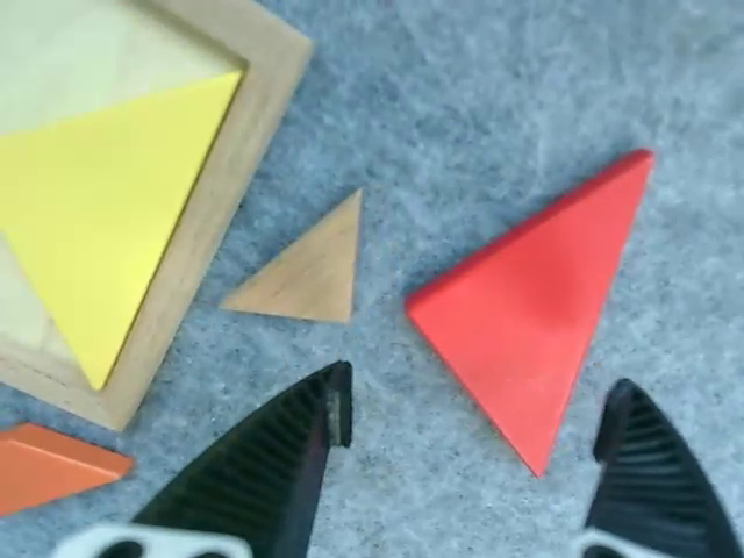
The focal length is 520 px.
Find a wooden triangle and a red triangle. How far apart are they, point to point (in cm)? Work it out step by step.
Wooden triangle: at (309, 276), depth: about 13.5 cm
Red triangle: at (528, 314), depth: about 13.2 cm
Difference in the image plane: about 5.6 cm
Depth difference = 13.5 - 13.2 = 0.3 cm
Distance = sqrt(difference in the image plane^2 + depth difference^2) = sqrt(5.6^2 + 0.3^2) = 5.6 cm
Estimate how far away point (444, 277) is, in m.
0.13
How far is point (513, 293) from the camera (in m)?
0.13
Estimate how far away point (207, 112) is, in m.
0.11
